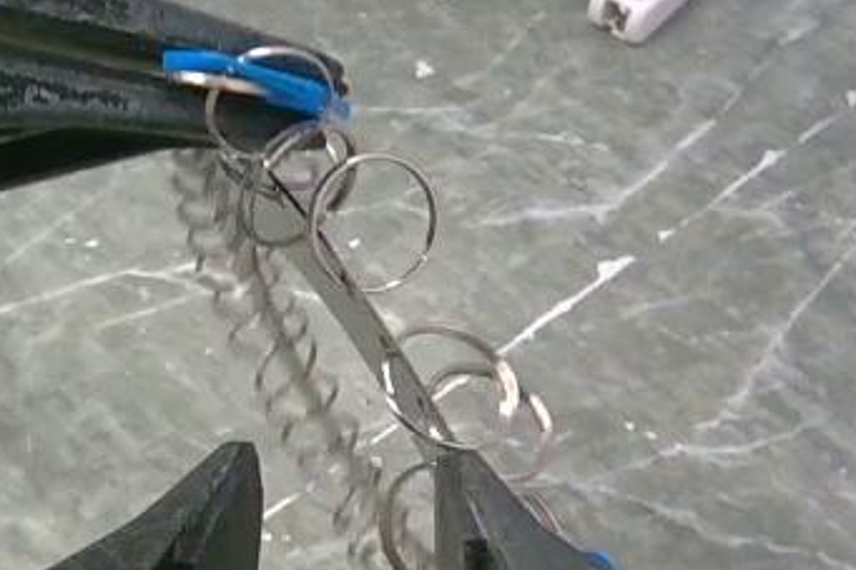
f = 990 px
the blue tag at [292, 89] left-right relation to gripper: Left.
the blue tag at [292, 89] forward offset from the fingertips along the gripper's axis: 1.4in.
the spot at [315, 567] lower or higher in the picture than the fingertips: Lower.
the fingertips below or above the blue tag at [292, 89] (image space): Below.
